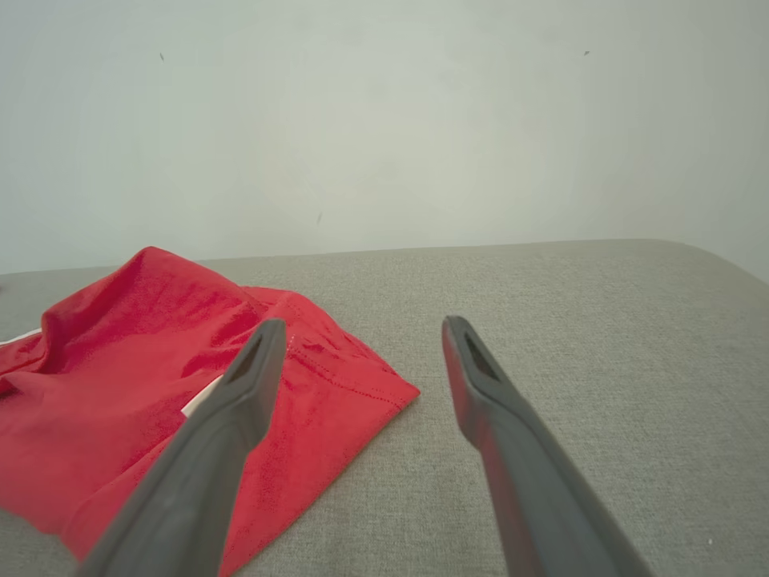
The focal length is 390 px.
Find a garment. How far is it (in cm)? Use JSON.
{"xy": [79, 389], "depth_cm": 22.5}
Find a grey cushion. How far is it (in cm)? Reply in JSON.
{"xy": [710, 399], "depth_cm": 23.0}
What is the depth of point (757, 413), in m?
0.220
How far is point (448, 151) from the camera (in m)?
0.561
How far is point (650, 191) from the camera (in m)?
0.565
